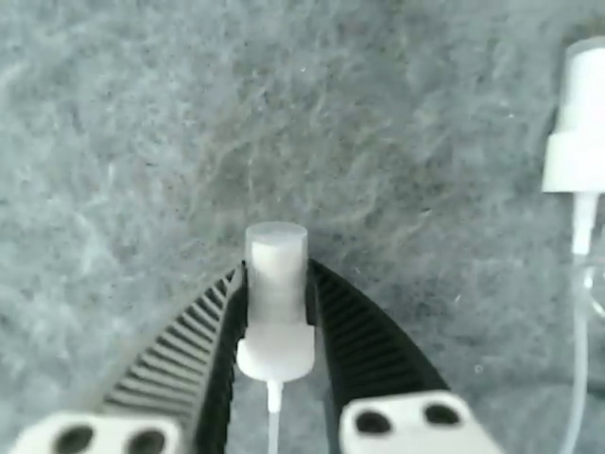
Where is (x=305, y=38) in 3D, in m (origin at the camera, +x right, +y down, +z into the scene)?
(0.001, -0.051, 0.114)

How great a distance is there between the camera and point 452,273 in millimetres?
126

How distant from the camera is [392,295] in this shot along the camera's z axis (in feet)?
0.417

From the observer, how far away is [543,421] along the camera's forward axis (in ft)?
0.445

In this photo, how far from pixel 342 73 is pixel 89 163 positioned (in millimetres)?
74

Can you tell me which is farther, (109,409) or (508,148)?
(508,148)

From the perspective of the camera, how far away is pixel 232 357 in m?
0.099

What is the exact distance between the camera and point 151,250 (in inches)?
4.85

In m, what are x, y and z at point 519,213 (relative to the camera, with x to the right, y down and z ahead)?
(0.063, -0.005, 0.124)

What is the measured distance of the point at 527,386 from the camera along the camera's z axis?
0.438ft

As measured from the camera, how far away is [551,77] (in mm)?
117

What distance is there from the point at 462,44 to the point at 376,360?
8.6cm

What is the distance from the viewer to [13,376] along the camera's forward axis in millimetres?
130

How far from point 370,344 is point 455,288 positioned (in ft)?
0.147

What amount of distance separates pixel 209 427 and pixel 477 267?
0.087 metres

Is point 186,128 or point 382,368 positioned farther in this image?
point 186,128

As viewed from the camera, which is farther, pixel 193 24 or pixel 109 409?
pixel 193 24

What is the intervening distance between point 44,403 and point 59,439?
77mm

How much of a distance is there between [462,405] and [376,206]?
60 millimetres

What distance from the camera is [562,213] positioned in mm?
124

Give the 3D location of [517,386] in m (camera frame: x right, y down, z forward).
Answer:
(0.067, 0.048, 0.133)
